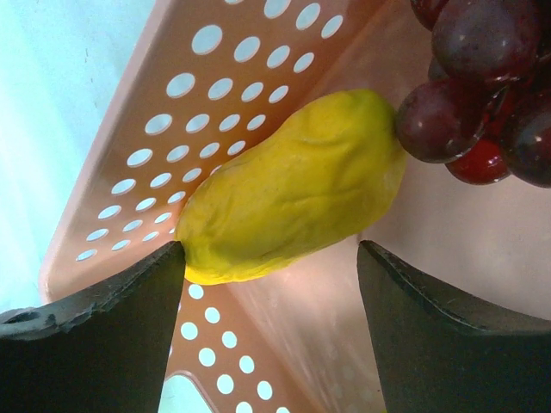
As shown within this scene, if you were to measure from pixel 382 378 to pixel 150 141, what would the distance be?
0.106m

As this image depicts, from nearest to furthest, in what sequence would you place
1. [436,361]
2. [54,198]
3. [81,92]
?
[436,361] < [81,92] < [54,198]

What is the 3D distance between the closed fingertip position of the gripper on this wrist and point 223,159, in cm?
4.3

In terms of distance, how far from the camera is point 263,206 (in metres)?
0.113

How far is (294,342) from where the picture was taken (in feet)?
0.621

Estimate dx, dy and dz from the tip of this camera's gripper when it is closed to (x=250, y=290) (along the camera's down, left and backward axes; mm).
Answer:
(27, 12, -48)

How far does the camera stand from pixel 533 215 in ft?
0.392

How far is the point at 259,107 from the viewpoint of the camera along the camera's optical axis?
13.6 centimetres

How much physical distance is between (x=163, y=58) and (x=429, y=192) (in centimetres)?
10.0

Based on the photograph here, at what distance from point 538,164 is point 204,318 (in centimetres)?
15.7

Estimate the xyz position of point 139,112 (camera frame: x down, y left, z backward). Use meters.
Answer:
(-0.026, 0.037, -0.101)

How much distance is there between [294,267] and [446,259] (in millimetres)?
69

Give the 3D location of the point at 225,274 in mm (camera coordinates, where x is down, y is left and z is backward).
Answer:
(24, 18, -130)

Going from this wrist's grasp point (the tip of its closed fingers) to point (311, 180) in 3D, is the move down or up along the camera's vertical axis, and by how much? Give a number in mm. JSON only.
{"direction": "up", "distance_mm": 25}

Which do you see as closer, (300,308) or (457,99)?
(457,99)

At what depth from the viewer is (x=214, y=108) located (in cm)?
11.9

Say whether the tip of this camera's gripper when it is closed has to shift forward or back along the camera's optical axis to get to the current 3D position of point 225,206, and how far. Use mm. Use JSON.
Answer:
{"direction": "back", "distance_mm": 27}

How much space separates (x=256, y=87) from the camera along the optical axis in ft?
0.405

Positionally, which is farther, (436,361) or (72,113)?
(72,113)

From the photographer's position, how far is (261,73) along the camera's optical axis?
0.119 meters

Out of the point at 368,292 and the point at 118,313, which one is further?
the point at 368,292

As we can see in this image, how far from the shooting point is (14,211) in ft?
1.129

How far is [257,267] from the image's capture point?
0.126 metres

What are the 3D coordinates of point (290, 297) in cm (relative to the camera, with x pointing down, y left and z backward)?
(4.5, -0.7, -18.4)

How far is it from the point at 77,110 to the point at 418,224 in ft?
0.759

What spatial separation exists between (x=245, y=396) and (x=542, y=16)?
17.8 centimetres

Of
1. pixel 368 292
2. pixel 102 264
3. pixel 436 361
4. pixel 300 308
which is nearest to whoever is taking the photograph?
pixel 436 361
